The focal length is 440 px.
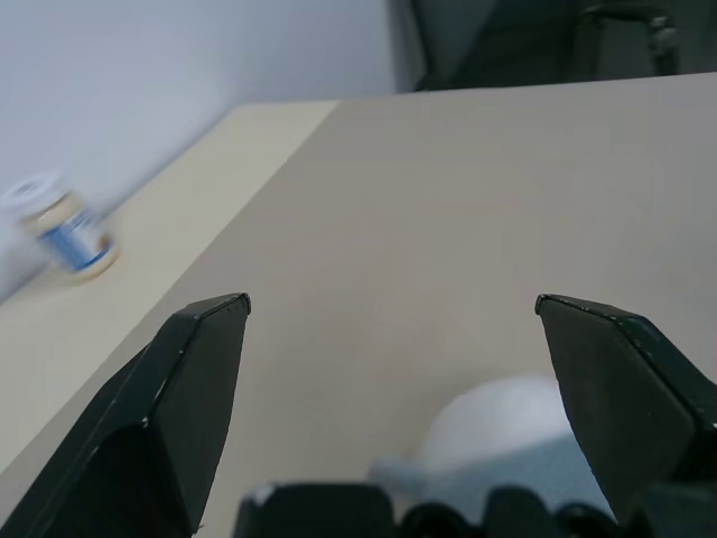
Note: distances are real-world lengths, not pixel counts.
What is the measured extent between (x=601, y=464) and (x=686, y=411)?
0.97 inches

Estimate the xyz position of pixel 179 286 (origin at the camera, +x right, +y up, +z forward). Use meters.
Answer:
(-0.179, -0.016, 0.441)

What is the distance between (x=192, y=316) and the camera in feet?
0.25

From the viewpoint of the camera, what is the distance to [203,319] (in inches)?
3.01

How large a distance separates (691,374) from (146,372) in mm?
81

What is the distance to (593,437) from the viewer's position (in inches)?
3.24

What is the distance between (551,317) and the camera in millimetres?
100

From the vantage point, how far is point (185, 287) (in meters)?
0.44

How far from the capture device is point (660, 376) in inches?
2.57

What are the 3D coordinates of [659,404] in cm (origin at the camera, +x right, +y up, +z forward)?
(4.5, -2.0, 6.5)

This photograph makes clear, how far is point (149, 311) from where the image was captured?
1.402 ft

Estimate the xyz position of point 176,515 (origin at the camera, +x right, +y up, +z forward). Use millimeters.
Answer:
(-28, -37, 66)

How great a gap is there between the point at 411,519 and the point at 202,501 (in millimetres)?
34

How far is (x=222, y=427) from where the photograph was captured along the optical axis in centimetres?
8.2

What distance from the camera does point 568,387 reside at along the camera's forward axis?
92mm

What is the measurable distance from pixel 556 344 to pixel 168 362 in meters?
0.08
